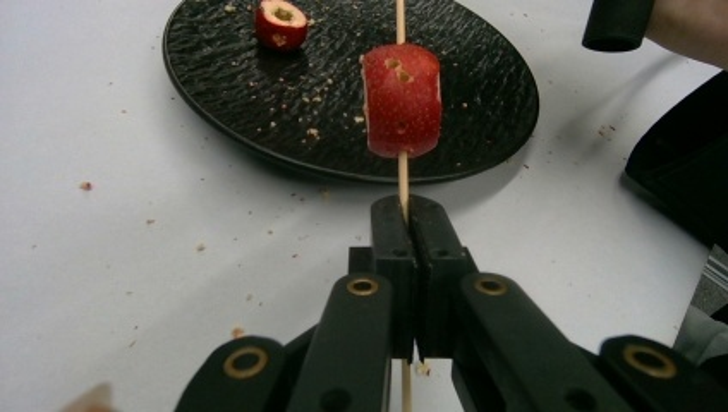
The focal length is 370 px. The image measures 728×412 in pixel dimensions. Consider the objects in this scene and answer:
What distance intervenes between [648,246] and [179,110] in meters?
0.247

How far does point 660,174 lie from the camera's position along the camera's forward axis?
190 millimetres

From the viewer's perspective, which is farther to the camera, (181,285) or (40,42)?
(40,42)

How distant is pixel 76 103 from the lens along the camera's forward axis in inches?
7.02

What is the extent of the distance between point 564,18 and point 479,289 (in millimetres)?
380

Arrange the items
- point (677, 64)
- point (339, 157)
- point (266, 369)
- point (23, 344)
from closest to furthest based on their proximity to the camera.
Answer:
point (266, 369) < point (23, 344) < point (339, 157) < point (677, 64)

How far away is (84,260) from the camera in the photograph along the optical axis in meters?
0.134

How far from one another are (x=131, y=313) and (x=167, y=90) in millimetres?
122

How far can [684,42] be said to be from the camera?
0.168 meters

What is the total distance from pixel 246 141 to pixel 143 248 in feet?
0.184

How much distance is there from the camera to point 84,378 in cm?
11.2

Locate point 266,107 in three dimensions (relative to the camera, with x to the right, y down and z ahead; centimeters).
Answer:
(-4.7, -4.8, 17.9)

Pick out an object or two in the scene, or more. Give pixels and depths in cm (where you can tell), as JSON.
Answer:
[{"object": "black textured plate", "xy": [260, 103], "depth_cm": 17.9}, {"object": "thin wooden skewer", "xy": [404, 177]}]

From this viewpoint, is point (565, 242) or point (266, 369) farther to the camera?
point (565, 242)

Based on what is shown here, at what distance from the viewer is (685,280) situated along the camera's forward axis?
6.98 inches

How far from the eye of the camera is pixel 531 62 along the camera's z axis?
11.21 inches

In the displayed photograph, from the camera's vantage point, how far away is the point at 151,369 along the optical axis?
117 millimetres

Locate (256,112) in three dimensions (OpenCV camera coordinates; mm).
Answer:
(-50, -44, 173)
